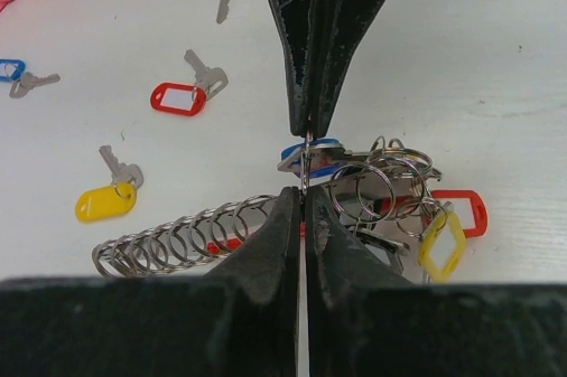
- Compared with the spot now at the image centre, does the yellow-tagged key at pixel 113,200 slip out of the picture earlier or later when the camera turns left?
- later
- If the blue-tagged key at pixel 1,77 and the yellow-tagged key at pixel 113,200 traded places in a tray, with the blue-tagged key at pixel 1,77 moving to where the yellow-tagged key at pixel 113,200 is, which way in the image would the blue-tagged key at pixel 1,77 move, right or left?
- right
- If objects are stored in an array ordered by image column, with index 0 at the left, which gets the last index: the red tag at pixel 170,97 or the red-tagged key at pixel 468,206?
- the red-tagged key
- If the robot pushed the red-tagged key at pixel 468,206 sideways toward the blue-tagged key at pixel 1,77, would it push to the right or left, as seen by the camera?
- left
